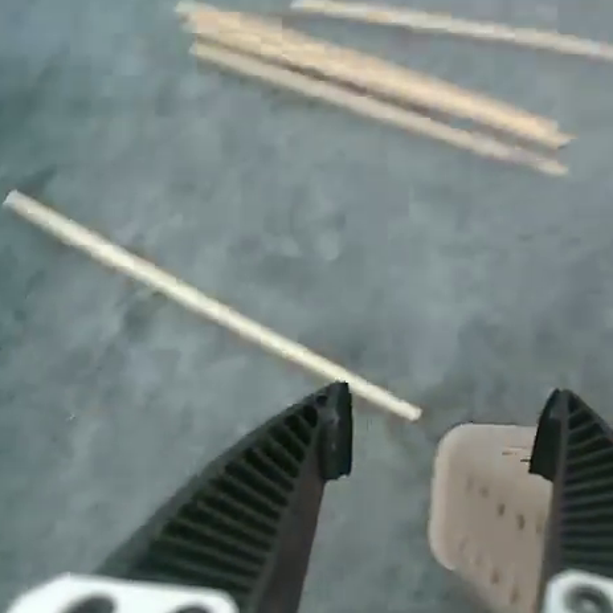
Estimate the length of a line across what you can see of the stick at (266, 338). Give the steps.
Actual size: about 19.9 cm
Edge pixels: (7, 199), (415, 419)
Size in pixels = sqrt((415 - 7)^2 + (419 - 199)^2) = 464 px
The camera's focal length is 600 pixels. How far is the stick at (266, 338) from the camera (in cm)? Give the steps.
Depth = focal length * actual size / size in pixels = 600 * 19.9 / 464 = 25.7 cm
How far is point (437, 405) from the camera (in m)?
0.293
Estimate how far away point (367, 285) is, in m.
0.287
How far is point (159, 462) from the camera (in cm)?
25.6
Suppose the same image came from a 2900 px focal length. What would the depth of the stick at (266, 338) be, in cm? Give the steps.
Depth = focal length * actual size / size in pixels = 2900 * 19.9 / 464 = 124.4 cm
